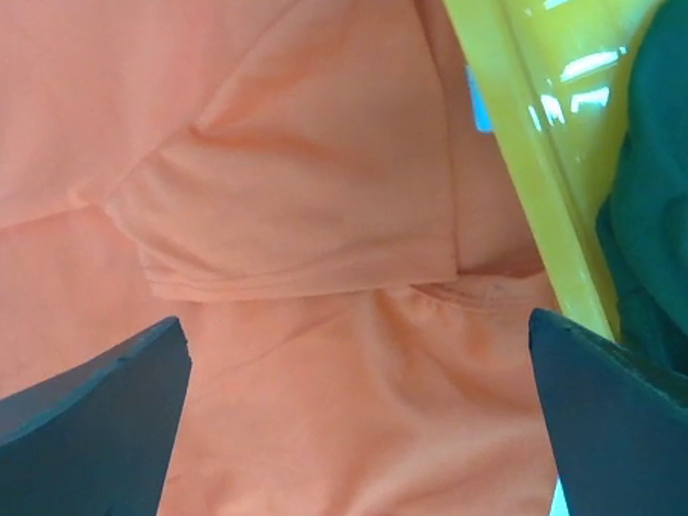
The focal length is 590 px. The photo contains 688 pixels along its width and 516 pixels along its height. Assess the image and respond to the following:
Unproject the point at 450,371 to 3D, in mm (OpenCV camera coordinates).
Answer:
(49, 52, 273)

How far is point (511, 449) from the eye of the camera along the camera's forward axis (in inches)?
10.87

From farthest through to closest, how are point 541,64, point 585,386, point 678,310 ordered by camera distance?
point 541,64, point 678,310, point 585,386

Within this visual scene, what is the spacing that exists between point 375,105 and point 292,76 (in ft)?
0.140

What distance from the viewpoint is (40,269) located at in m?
0.336

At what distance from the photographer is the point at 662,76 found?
7.40 inches

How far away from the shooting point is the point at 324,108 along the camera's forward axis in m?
0.258

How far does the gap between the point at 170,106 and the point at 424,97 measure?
12.7 centimetres

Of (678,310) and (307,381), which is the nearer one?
(678,310)

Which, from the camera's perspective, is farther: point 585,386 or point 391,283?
point 391,283

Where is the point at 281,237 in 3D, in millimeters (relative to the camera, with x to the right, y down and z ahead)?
(-29, -10, 278)

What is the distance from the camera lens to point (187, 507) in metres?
0.344

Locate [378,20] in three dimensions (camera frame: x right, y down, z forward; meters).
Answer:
(0.014, -0.097, 0.240)

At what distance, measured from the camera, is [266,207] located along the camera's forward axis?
10.93 inches

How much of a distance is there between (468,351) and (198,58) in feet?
0.608

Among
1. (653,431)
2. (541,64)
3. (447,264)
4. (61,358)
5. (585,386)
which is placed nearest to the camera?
(653,431)

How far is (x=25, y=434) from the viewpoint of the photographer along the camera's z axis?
0.264 ft

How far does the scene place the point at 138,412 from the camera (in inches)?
4.63

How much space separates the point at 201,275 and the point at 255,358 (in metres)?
0.050

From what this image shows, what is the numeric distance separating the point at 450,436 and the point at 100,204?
21.3cm

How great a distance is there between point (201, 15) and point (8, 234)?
0.168m

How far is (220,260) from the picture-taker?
0.294 meters

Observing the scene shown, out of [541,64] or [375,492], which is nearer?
[541,64]
